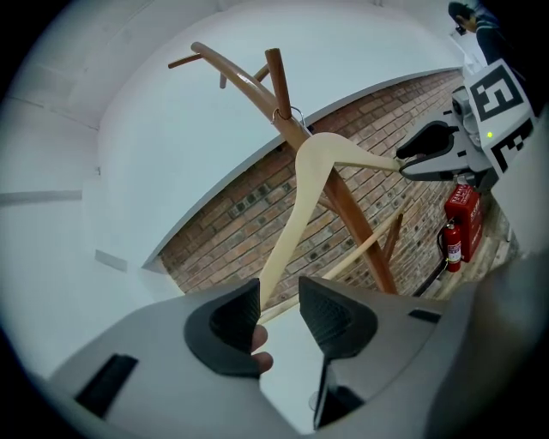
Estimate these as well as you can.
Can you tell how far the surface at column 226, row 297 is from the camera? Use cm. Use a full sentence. The camera sees the surface at column 226, row 297 at a depth of 6.1 cm.
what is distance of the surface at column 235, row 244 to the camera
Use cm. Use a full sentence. The range from the camera to the surface at column 235, row 244 is 64.0 cm.
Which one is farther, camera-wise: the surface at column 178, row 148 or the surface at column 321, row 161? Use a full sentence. Comparing the surface at column 178, row 148 with the surface at column 321, row 161, the object at greater depth is the surface at column 178, row 148.
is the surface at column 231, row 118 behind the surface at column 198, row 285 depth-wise No
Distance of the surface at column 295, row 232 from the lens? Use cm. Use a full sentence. In camera coordinates, the surface at column 295, row 232 has a depth of 13.8 cm.
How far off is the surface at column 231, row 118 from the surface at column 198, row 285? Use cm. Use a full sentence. The distance from the surface at column 198, row 285 to the surface at column 231, row 118 is 92.2 cm.
